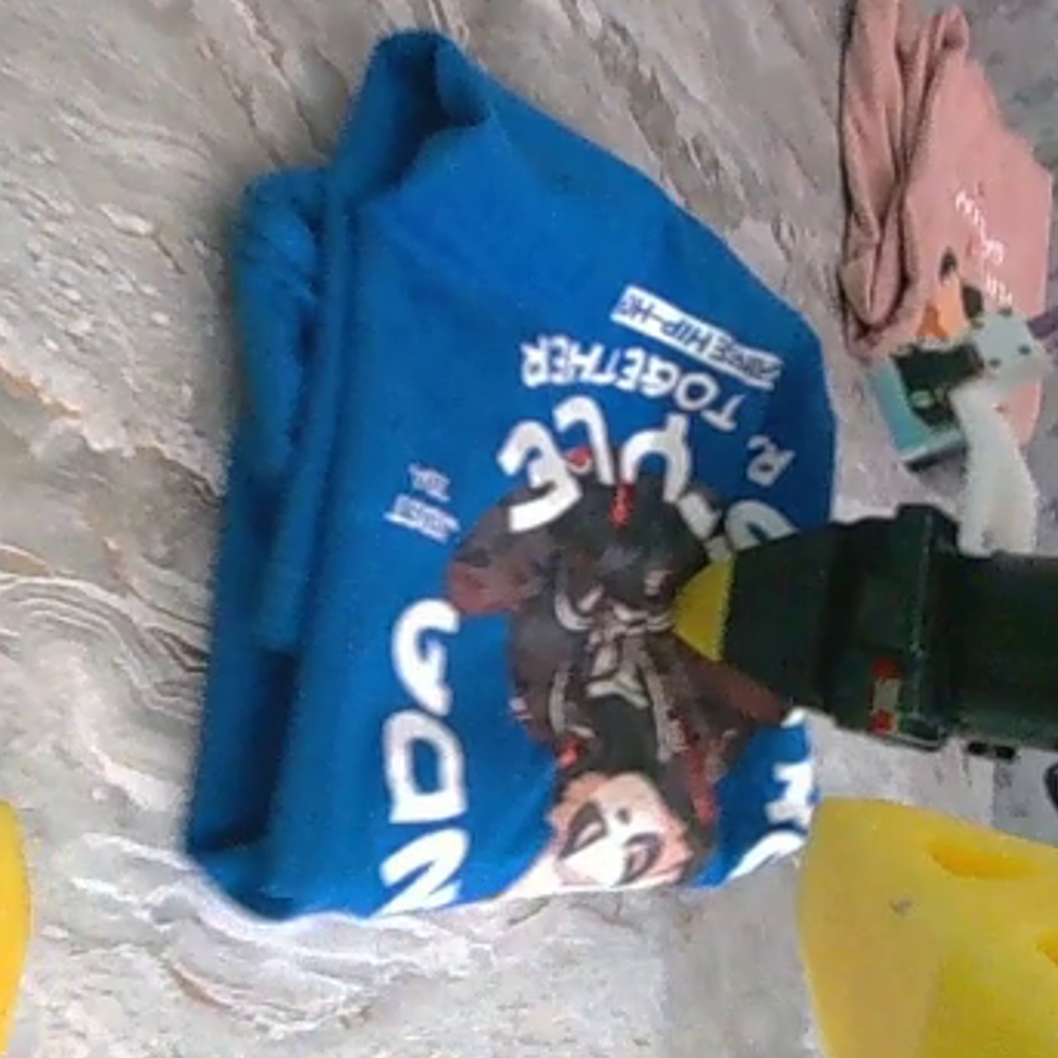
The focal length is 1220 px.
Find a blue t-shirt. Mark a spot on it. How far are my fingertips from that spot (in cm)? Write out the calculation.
Where the fingertips would meet: at (411, 867), depth ≈ 9.3 cm
Blue t-shirt: at (525, 396), depth ≈ 35.2 cm
Forward = object depth − fingertip depth = 35.2 − 9.3 = 25.9 cm
Right of the fingertips ≈ 3.7 cm
Down from the fingertips ≈ -4.0 cm
Distance = √(forward² + right² + down²) = √(25.9² + 3.7² + (-4.0)²) = 26.5 cm
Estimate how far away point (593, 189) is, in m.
0.354
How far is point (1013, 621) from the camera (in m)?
0.336
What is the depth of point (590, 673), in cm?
37.2
